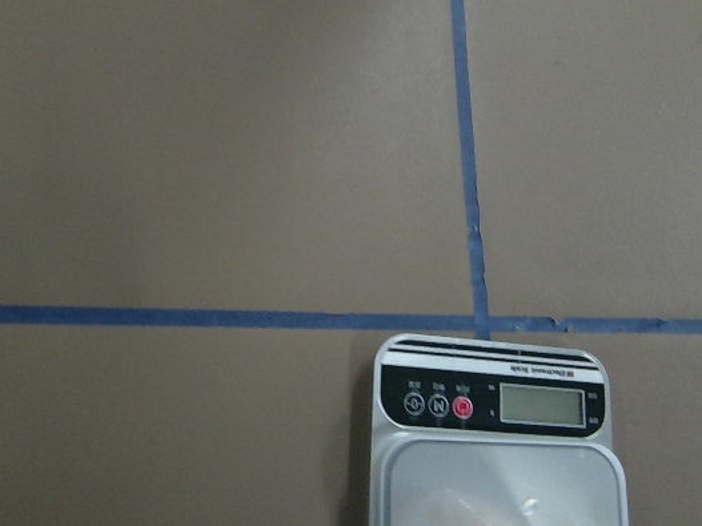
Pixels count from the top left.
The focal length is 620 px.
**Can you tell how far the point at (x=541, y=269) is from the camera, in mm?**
Approximately 415 mm.

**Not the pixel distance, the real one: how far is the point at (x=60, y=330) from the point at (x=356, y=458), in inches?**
Approximately 7.2 in.

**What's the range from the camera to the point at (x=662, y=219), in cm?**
Approximately 44.5 cm.

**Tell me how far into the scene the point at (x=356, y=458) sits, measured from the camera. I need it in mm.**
Approximately 362 mm.

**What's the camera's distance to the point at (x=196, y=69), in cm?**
Approximately 39.0 cm.

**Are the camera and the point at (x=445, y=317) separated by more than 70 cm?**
No.

